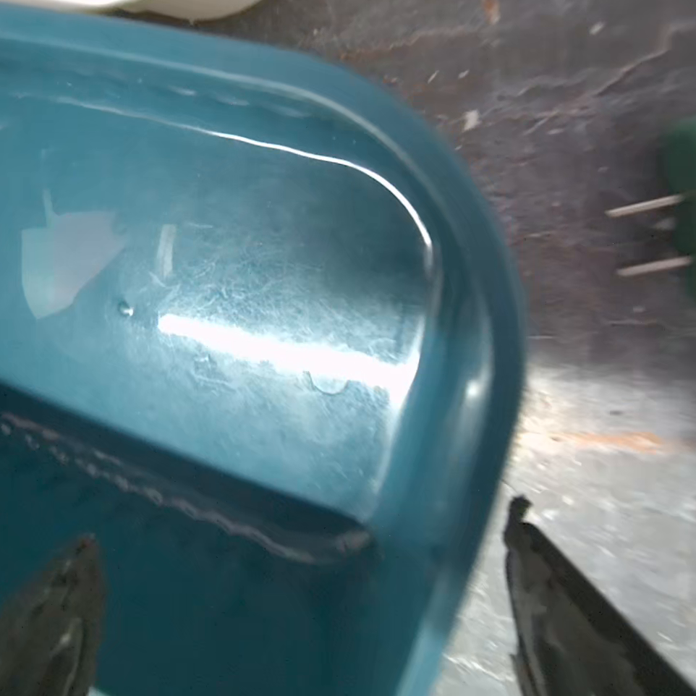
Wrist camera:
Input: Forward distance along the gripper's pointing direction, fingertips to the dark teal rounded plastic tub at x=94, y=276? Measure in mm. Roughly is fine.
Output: 106mm.
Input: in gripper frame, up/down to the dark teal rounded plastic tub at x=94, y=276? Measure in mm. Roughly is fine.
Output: Up: 13mm.
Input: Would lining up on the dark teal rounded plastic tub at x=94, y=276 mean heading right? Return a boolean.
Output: False
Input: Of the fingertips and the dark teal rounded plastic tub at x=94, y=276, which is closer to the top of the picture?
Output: The dark teal rounded plastic tub at x=94, y=276.
